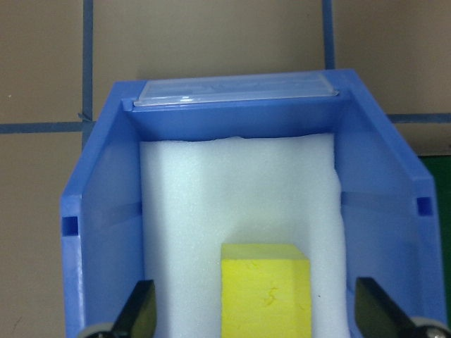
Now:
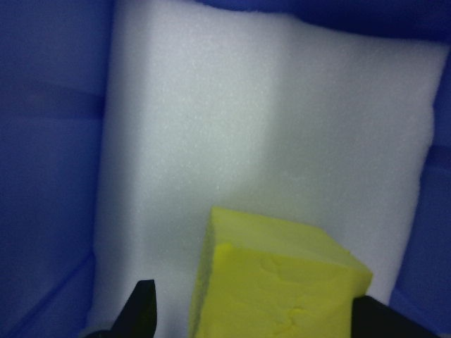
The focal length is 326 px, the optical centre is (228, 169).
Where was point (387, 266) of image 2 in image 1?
[336, 274]
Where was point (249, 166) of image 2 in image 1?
[232, 226]
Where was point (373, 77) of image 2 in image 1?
[293, 160]
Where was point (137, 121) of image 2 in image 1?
[161, 212]
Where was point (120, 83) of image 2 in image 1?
[149, 193]
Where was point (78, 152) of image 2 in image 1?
[133, 237]
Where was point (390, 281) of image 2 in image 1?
[341, 284]
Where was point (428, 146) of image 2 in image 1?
[339, 193]
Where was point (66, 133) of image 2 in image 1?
[127, 228]
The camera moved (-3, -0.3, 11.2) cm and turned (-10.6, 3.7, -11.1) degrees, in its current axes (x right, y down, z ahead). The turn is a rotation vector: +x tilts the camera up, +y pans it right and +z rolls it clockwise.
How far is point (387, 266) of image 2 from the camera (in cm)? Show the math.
Same point in image 1: (336, 274)
Lens distortion: small
With the camera's turn undone = (336, 274) rotated by (10.6, -3.7, 11.1) degrees = (294, 225)
Shift in x = 294 - 387 = -93 px
Pixels from centre = 294 - 228 = 66 px
Depth = (focal length · move right - pixels from centre · move ahead) / shift = (326 · (-3) - 66 · 11.2) / (-93) = (-978 - 739.2) / (-93) = -1717.2 / (-93) = 18.5 cm
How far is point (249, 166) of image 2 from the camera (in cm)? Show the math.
Same point in image 1: (232, 226)
Lens distortion: small
With the camera's turn undone = (232, 226) rotated by (10.6, -3.7, 11.1) degrees = (206, 163)
Shift in x = 206 - 249 = -43 px
Pixels from centre = 206 - 228 = -22 px
Depth = (focal length · move right - pixels from centre · move ahead) / shift = (326 · (-3) - (-22) · 11.2) / (-43) = (-978 - (-246.4)) / (-43) = -731.6 / (-43) = 17.0 cm
